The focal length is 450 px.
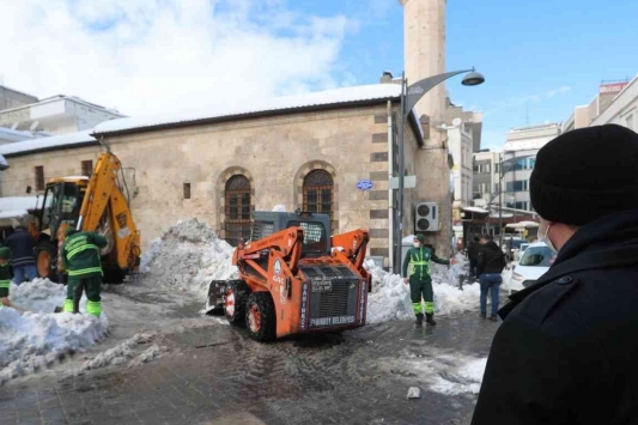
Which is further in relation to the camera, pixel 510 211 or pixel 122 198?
pixel 510 211

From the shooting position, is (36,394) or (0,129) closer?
(36,394)

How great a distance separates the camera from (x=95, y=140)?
19103 millimetres

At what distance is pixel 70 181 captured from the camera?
1297cm

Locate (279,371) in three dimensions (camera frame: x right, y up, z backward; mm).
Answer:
(-543, -2185, -6001)

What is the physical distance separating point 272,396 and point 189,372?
146 cm

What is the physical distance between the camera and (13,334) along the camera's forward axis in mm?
6129

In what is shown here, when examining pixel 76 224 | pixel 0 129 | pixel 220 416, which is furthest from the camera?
pixel 0 129

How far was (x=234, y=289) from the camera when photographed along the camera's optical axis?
8.71 m

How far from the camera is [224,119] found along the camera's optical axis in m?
16.8

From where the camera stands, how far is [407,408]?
190 inches

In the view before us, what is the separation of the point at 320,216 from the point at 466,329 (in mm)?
3652

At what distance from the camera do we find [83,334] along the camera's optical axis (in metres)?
6.82

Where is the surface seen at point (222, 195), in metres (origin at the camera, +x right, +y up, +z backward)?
(-3.71, 0.62, -17.06)

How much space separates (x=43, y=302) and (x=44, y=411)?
5830 mm

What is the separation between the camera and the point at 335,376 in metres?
5.85

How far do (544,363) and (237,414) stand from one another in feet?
13.6

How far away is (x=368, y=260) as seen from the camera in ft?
44.4

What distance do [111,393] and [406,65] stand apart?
25.0 metres

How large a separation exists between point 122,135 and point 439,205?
1347cm

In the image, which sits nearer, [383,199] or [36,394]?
[36,394]

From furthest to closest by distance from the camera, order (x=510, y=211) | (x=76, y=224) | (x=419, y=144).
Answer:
(x=510, y=211) → (x=419, y=144) → (x=76, y=224)

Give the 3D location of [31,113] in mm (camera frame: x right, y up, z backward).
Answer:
(-18613, 6402, -28875)
